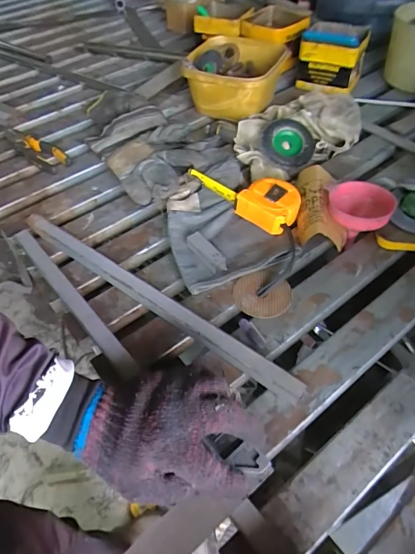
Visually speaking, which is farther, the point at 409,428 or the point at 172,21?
the point at 172,21

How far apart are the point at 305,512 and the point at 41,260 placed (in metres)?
0.425

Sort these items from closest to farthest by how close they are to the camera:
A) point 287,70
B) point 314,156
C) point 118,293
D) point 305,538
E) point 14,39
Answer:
point 305,538 → point 118,293 → point 314,156 → point 287,70 → point 14,39

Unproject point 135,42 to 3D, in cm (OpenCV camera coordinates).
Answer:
(-17.9, -58.5, 97.6)

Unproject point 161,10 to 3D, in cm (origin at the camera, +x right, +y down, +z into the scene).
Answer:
(-13.1, -74.8, 110.1)

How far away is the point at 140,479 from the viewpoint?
31.8cm

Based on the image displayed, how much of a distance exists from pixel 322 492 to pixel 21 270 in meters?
1.536

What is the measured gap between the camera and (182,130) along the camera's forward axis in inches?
24.39

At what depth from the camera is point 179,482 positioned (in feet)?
1.084

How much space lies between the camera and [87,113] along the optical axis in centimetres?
78.0

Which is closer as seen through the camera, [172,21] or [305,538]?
[305,538]

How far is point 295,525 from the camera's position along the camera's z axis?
1.108 feet

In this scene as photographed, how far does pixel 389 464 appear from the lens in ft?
1.196

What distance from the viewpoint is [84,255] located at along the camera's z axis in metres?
0.519

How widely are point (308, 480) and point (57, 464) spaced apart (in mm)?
1047

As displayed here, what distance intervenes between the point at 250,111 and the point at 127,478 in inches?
24.87

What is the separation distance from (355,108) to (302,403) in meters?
0.562

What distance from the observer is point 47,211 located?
2.011 feet

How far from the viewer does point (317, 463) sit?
1.203 ft

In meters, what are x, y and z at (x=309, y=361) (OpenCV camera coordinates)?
(0.112, 0.093, 0.430)

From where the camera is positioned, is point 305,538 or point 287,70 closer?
point 305,538

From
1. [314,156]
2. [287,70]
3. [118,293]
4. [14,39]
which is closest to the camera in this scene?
[118,293]

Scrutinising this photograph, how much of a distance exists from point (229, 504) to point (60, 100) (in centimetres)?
82.4
